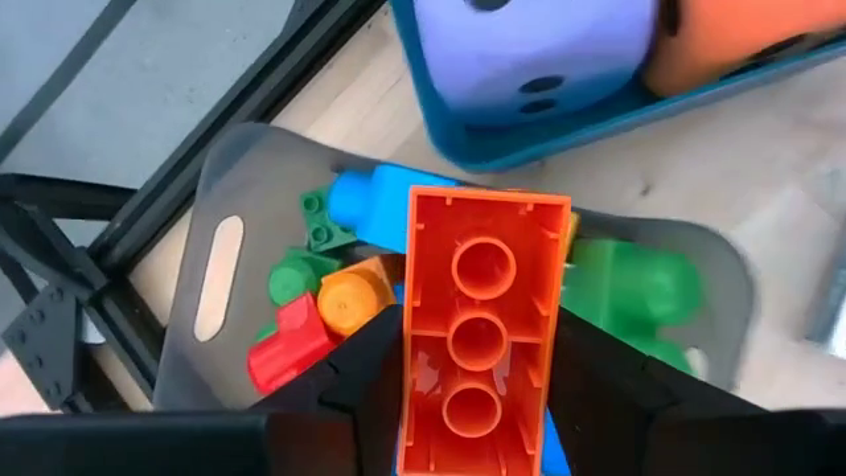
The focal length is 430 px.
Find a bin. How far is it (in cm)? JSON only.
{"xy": [217, 258], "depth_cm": 18.5}
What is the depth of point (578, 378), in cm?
7.9
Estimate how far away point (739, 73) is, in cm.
15.2
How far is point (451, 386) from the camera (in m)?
0.09
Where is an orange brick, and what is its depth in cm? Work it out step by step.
Position in the image: (483, 324)
Edge pixels: (405, 330), (554, 339)
Size in pixels = √((554 - 405)² + (339 - 330)²) = 149 px
Actual size ≈ 3.1 cm
Distance = focal length · actual size / size in pixels = 430 · 3.1 / 149 = 8.9 cm
